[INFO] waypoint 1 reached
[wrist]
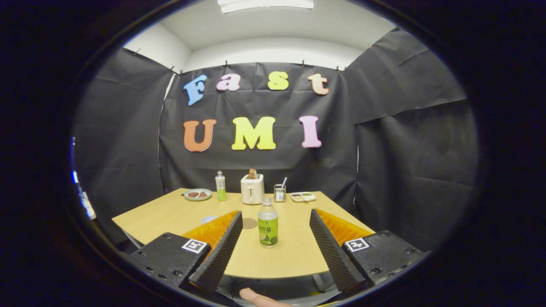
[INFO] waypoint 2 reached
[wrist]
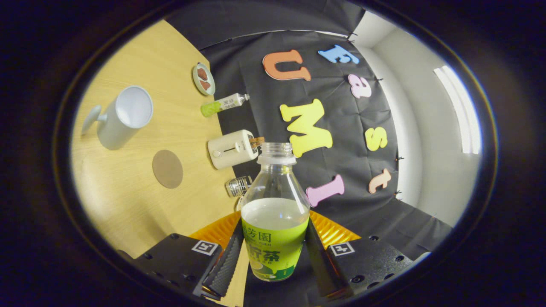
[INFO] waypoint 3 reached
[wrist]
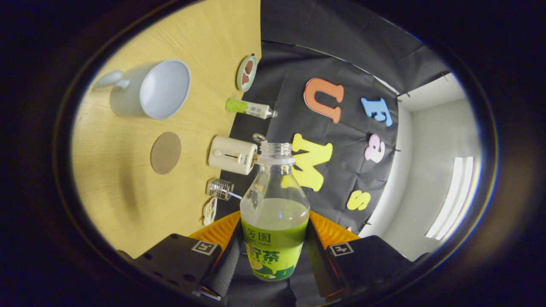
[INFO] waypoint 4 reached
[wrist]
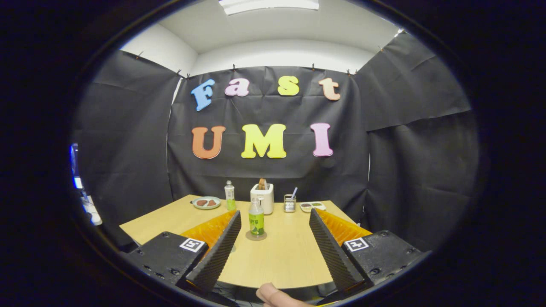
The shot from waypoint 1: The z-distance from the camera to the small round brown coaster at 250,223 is 20.4 inches.
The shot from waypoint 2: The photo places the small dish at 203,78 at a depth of 21.1 inches.
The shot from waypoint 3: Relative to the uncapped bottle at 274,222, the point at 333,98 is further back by 27.6 inches.
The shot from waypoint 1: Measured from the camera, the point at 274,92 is 42.5 inches away.
